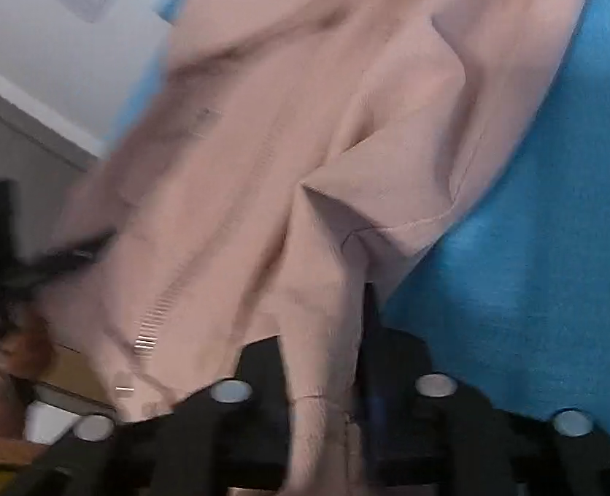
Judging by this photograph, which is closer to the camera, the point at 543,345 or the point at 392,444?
the point at 392,444

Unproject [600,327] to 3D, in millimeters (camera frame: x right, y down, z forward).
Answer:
(71, 22, 91)

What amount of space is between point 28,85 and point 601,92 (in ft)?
5.25

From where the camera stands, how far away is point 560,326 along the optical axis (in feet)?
0.33

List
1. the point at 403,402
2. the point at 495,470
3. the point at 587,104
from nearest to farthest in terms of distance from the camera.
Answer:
the point at 495,470 < the point at 403,402 < the point at 587,104

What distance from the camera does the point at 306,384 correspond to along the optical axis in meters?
0.09

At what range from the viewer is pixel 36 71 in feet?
3.67

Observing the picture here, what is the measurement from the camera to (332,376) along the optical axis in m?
0.09

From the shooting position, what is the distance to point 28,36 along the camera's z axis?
94.0cm

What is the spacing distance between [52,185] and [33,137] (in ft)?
0.60

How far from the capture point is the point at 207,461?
6.7 cm

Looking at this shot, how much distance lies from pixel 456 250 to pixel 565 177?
0.04 metres

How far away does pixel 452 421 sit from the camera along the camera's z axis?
72mm

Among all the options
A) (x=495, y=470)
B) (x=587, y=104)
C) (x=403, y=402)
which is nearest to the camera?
(x=495, y=470)

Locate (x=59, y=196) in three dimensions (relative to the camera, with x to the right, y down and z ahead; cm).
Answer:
(-87.5, -15.7, 142.8)

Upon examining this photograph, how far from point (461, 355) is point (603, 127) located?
0.257 ft

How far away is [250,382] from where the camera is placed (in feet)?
0.30

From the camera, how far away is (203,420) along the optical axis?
7.7 cm

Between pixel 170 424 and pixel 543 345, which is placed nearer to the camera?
pixel 170 424

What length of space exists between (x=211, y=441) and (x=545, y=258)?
0.10 m

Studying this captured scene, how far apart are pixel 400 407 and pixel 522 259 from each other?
6.2 cm

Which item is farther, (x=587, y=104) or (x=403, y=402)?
(x=587, y=104)

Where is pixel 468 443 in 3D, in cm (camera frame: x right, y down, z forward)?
(2.6, 3.3, 6.7)
